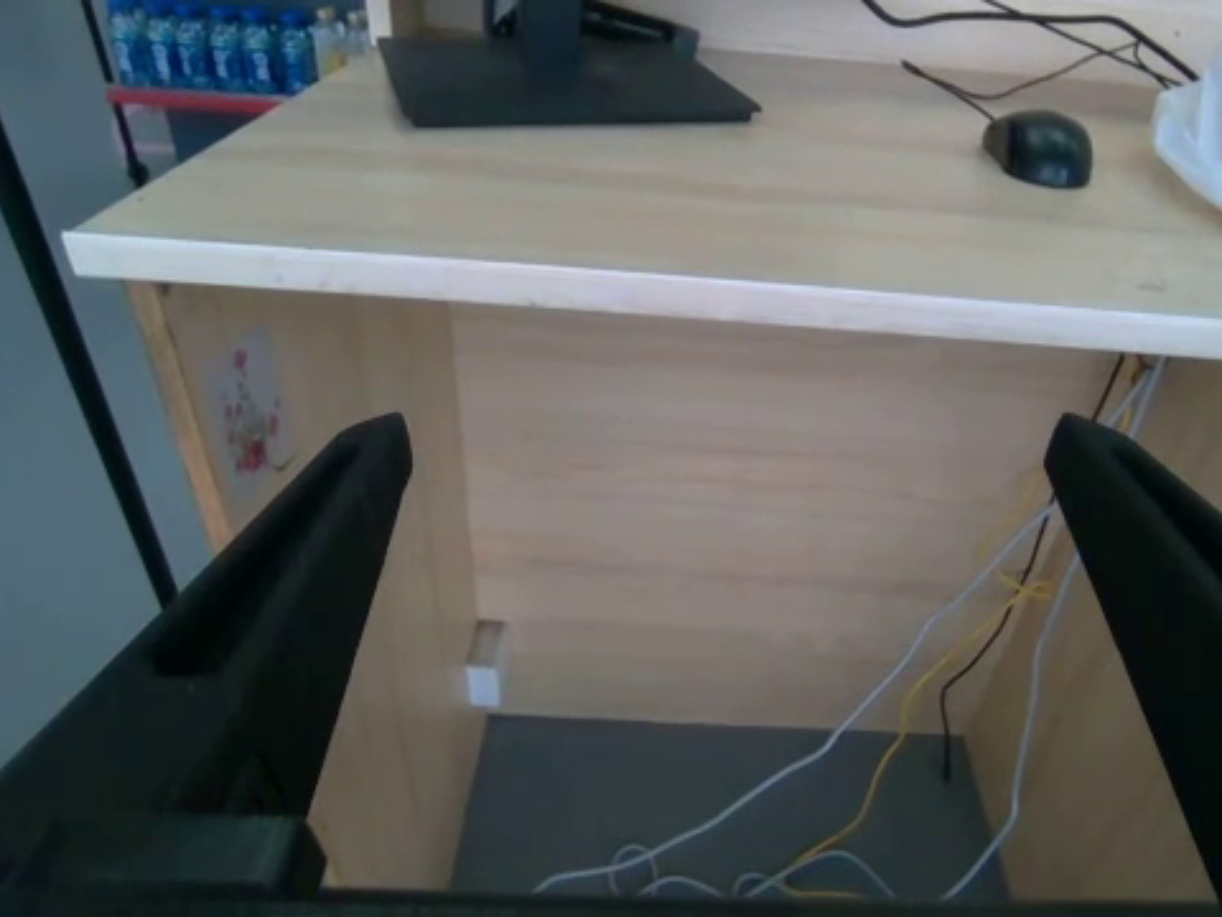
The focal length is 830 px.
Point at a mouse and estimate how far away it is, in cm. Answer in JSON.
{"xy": [1039, 143], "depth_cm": 48.7}
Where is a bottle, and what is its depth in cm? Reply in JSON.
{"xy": [192, 80], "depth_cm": 162.4}
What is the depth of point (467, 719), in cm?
110.0
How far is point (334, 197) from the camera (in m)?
0.389
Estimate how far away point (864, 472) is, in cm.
98.1
